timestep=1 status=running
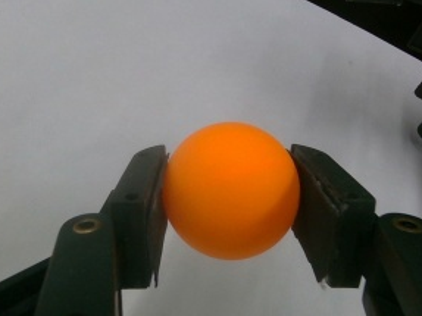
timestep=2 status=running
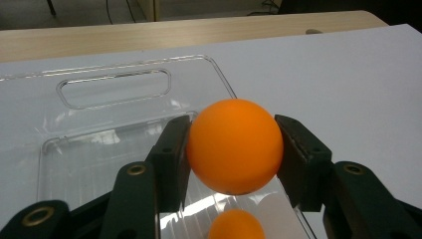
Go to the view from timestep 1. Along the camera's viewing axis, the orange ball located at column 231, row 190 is 0.07m out.
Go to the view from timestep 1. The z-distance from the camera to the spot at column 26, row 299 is 0.06m.
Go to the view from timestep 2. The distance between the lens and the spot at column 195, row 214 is 0.19m.
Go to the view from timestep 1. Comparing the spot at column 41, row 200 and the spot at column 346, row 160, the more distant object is the spot at column 346, row 160.
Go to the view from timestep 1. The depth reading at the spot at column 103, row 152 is 0.18m.
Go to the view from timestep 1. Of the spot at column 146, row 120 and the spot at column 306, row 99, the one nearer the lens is the spot at column 146, row 120.
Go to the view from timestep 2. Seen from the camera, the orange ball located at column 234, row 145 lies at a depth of 0.07m.
